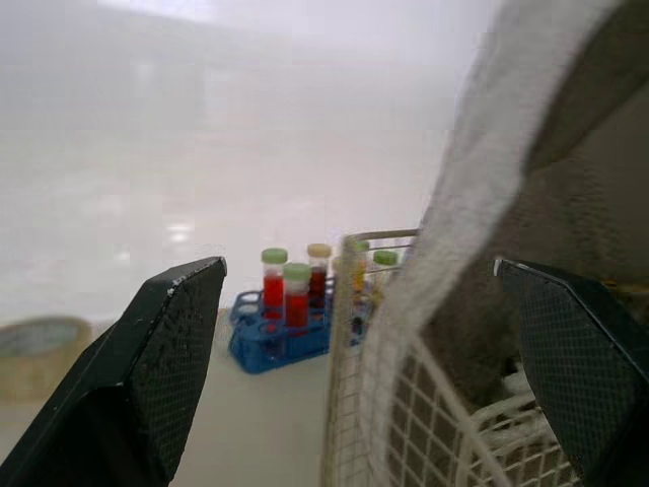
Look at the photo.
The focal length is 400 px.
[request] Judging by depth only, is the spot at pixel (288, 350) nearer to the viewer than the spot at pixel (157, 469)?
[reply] No.
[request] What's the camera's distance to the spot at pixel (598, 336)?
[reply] About 2.6 inches.
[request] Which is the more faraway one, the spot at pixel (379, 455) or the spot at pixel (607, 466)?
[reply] The spot at pixel (379, 455).
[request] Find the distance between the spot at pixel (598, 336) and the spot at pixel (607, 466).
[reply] About 0.8 inches.
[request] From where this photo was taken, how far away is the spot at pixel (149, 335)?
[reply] About 2.5 inches.
